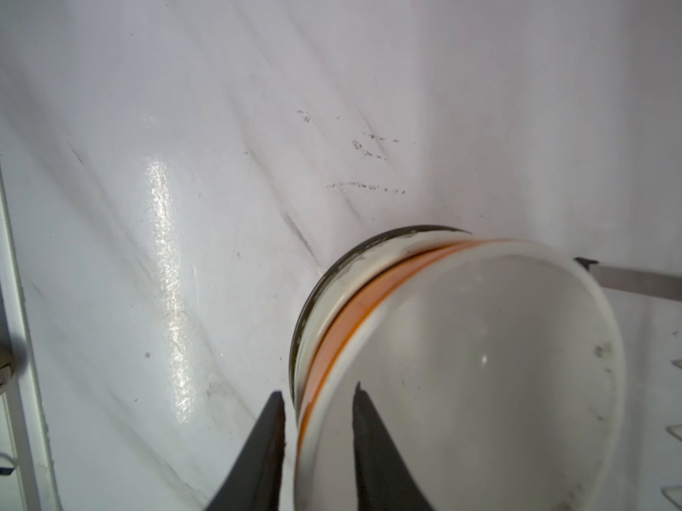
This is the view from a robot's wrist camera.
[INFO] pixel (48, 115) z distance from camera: 0.142 metres
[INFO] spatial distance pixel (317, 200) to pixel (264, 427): 0.123 metres
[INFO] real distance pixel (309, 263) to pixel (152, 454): 0.149 metres
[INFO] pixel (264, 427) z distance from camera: 0.076 metres
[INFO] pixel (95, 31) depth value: 0.141 metres
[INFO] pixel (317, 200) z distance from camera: 0.175 metres
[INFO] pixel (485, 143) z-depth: 0.189 metres
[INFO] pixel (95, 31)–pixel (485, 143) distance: 0.233 metres
